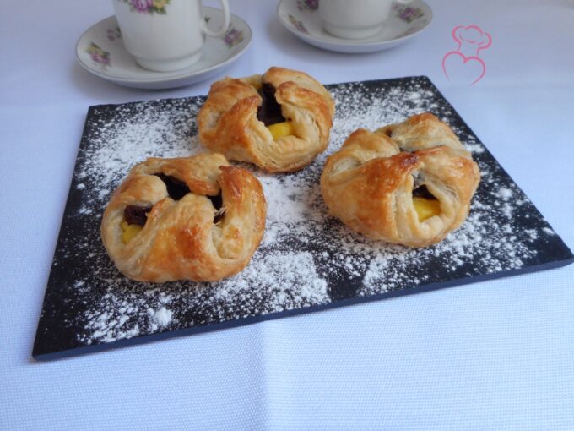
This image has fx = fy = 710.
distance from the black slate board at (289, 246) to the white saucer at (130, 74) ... 23 centimetres
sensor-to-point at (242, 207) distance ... 43 centimetres
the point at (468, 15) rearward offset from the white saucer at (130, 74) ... 13 centimetres
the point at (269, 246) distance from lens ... 45 centimetres
